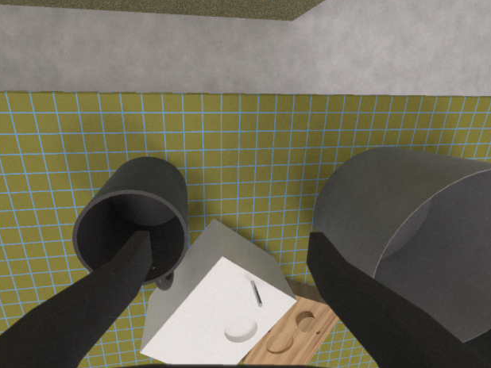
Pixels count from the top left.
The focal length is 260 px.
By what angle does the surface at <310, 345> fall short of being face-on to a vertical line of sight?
0°
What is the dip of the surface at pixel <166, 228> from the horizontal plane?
90°
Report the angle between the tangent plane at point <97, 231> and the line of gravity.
0°
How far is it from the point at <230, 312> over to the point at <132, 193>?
16.4 centimeters
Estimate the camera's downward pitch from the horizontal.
66°
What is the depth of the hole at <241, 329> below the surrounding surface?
0.7 centimeters
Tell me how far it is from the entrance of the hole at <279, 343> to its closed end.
0.4 centimeters
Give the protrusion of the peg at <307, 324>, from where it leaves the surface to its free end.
1.0 centimeters
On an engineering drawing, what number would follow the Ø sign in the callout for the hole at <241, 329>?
3.6 centimeters
